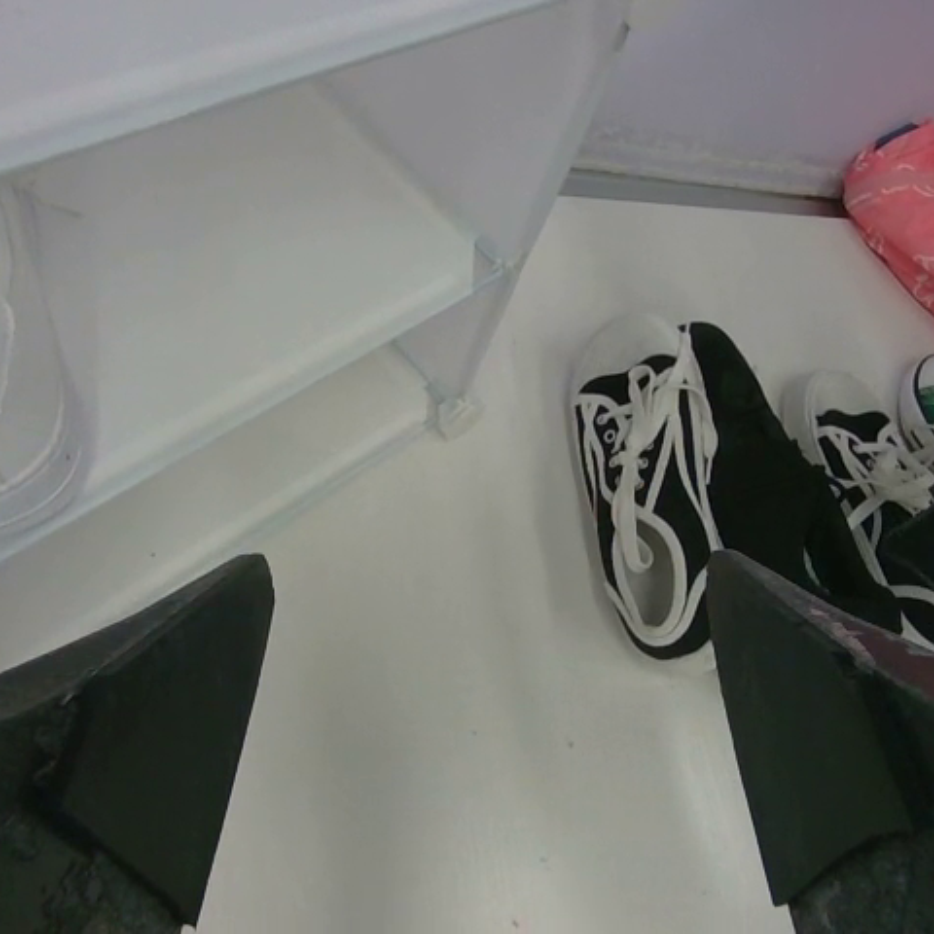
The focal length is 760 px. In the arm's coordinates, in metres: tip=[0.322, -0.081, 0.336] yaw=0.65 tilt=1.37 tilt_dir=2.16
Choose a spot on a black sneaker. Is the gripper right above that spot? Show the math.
Black sneaker: pixel (646, 438)
Where the gripper would land: (322, 756)
Gap right in the image ≈ 0.176 m
Gap up in the image ≈ 0.184 m
Image right, in the arm's axes = (cos(yaw), sin(yaw)) = (cos(0.65), sin(0.65)) = (0.796, 0.605)
Image up, in the arm's axes = (-sin(yaw), cos(yaw)) = (-0.605, 0.796)
Move = gap right * image right + gap up * image up = 0.176 * (0.796, 0.605) + 0.184 * (-0.605, 0.796) = (0.029, 0.253) m
Goal = tip + move = (0.322, -0.081) + (0.029, 0.253) = (0.351, 0.172) m
Length of the move = sqrt(0.029^2 + 0.253^2) = 0.255 m
Lined up (within 0.02 m)? 0.255 >= 0.02, so no
